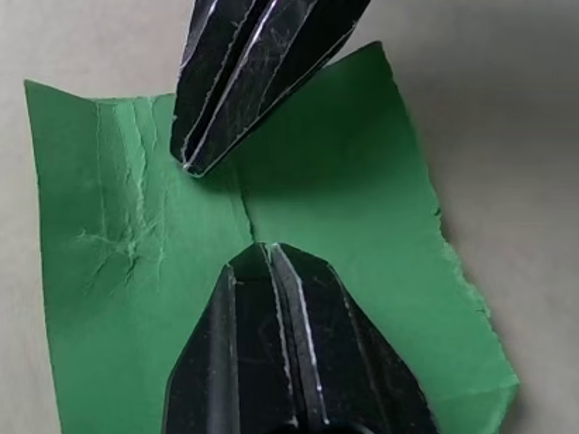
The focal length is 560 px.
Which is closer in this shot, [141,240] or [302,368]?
[302,368]

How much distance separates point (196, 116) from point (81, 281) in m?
0.038

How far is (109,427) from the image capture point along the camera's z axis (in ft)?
0.277

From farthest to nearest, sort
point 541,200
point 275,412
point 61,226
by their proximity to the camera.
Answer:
point 541,200 > point 61,226 > point 275,412

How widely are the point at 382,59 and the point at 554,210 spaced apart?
4.9 centimetres

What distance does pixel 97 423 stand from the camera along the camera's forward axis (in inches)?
3.33

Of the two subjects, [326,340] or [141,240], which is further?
[141,240]

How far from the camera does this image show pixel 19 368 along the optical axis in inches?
3.41

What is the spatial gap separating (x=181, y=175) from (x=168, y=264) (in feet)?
0.066

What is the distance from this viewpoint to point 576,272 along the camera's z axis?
117 mm

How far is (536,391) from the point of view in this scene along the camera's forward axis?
0.338 ft

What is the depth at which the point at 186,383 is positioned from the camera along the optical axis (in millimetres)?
64

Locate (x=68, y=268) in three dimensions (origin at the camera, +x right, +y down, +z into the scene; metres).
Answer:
(-0.040, 0.009, 0.097)

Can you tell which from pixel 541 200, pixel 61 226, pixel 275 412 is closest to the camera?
pixel 275 412

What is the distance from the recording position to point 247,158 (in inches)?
4.59

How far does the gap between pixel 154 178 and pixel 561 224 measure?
86 millimetres

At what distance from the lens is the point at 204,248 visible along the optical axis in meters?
0.104

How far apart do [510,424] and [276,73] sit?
2.88 inches

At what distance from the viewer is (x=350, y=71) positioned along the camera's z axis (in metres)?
0.127

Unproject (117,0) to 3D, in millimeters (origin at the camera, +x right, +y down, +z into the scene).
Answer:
(-44, -56, 140)

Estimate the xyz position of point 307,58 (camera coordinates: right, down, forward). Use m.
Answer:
(0.003, -0.028, 0.101)

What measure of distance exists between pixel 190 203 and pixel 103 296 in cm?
2.5

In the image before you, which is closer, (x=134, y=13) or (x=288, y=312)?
(x=288, y=312)
